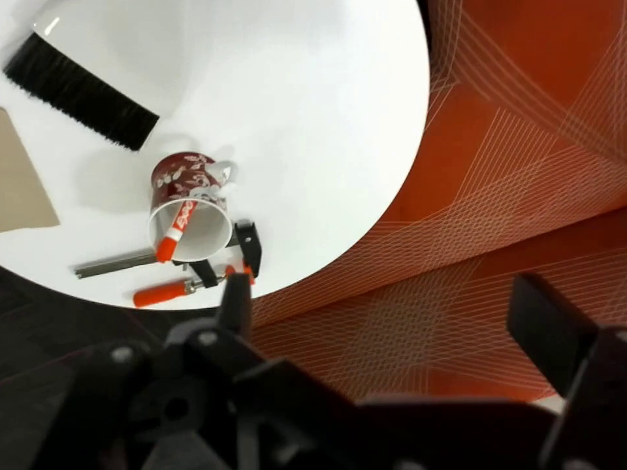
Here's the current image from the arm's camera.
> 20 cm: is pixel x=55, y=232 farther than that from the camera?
yes
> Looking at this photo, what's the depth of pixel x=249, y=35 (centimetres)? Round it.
48 cm
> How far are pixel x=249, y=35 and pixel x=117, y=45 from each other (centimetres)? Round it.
13 cm
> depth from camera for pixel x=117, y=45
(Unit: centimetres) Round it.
45 cm
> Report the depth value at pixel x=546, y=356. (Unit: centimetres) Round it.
14 cm
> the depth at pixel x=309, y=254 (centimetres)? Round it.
71 cm
